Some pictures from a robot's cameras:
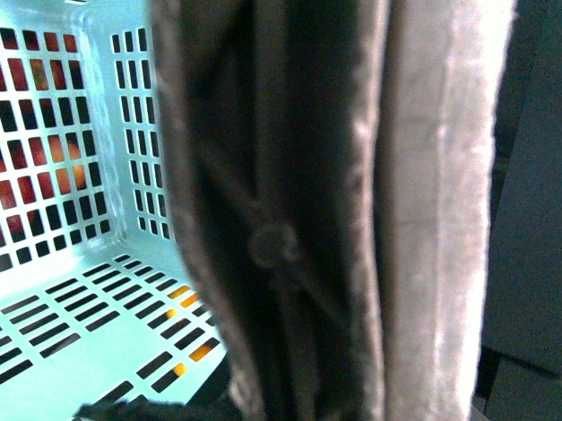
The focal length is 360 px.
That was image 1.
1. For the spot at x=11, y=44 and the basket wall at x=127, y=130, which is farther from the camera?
The basket wall at x=127, y=130
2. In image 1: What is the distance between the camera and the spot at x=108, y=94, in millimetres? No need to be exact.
Approximately 293 mm
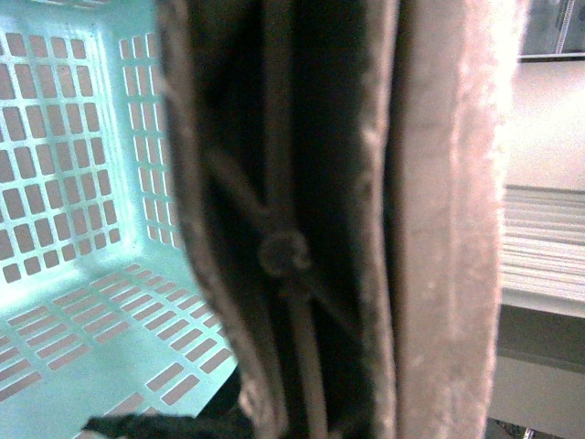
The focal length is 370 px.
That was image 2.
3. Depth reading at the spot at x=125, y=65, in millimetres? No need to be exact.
Approximately 276 mm
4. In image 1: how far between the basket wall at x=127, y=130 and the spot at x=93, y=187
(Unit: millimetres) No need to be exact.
Approximately 60 mm
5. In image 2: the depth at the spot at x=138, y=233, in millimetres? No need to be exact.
Approximately 333 mm
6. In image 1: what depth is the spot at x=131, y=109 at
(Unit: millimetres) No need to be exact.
Approximately 291 mm
